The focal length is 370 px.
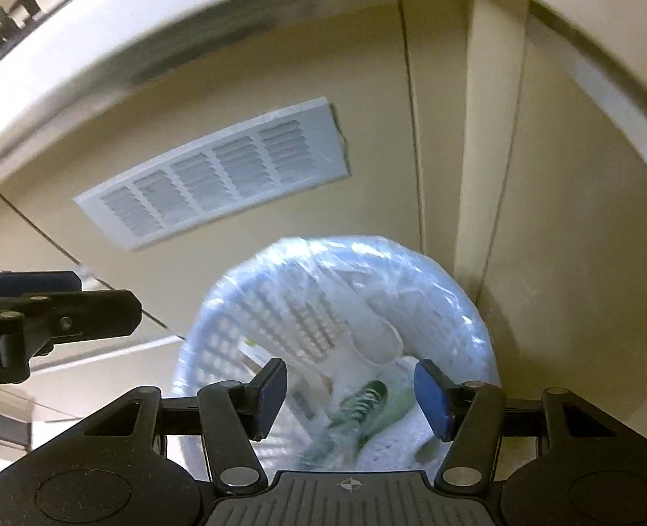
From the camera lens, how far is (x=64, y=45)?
6.05 inches

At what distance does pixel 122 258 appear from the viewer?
34.9cm

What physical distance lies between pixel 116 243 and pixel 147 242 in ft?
0.108

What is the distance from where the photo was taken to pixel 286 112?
0.253 meters

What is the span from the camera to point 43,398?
650 millimetres

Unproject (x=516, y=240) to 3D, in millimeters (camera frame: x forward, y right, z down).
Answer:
(240, 135, -16)

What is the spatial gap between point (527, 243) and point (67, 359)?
2.170 ft

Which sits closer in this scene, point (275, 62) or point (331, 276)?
point (275, 62)

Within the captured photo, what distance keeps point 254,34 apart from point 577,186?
19.9 cm

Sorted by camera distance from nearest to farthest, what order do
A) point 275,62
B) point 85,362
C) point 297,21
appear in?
1. point 297,21
2. point 275,62
3. point 85,362

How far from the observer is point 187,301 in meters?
0.432

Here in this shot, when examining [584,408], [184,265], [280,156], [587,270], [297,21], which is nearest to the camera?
[584,408]

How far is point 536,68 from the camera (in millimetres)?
149

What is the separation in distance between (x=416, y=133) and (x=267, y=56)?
13.6 centimetres

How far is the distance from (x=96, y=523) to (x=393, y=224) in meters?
0.362

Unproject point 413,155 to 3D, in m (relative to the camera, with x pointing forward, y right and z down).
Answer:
(0.305, 0.076, -0.092)

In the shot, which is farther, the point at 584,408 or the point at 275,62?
the point at 275,62

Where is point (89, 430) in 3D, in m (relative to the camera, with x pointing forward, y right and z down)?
(0.065, -0.052, 0.036)

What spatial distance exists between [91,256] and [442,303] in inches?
13.18

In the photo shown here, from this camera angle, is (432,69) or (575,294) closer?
(575,294)

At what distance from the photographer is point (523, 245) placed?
0.757 feet

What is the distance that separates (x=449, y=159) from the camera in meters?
0.314

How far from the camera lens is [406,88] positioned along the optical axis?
24.9 centimetres
